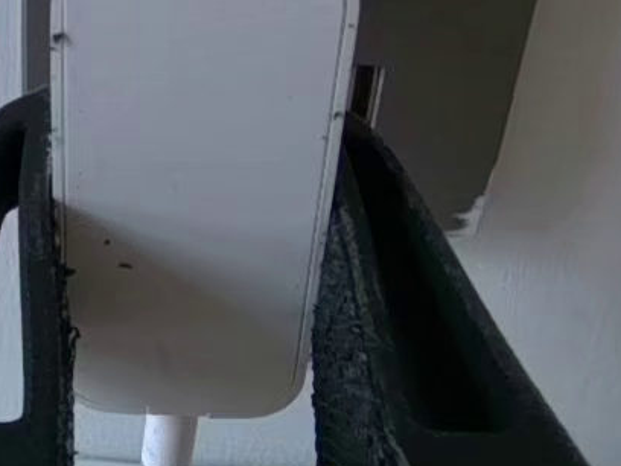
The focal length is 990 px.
**Question:** In this picture, how far from the camera is the surface at column 519, row 191?
(A) 31.1 cm
(B) 13.9 cm
(C) 20.8 cm
**Answer:** C

**Question:** In this picture, how far from the camera is the surface at column 446, row 457?
(A) 3.6 cm
(B) 8.3 cm
(C) 2.4 cm
(D) 5.5 cm
**Answer:** B

**Question:** In this picture, how far from the camera is the surface at column 283, row 119?
(A) 16.9 cm
(B) 10.2 cm
**Answer:** B

**Question:** In this picture, how far from the camera is the surface at column 420, row 354?
(A) 10.0 cm
(B) 19.3 cm
(C) 5.2 cm
(D) 2.7 cm
**Answer:** A

